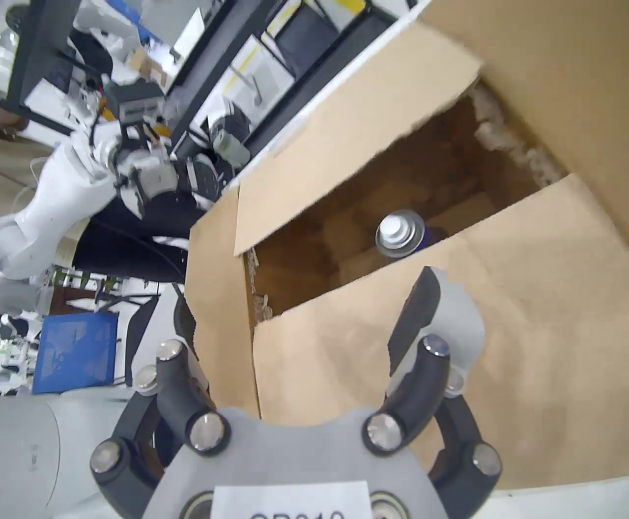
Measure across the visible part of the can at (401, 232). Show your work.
Real size ≈ 5.5 cm
Endpoints: (376, 245), (424, 222)
Apparent size = sqrt((424 - 376)^2 + (245 - 222)^2) = 53 px
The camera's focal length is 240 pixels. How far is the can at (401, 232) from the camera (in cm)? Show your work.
Distance from the camera = focal length * real size / apparent size = 240 * 5.5 / 53 = 24.9 cm
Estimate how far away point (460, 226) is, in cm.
26.5
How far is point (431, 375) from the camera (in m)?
0.064
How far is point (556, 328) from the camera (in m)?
0.095
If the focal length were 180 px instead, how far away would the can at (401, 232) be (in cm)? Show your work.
Distance from the camera = focal length * real size / apparent size = 180 * 5.5 / 53 = 18.7 cm
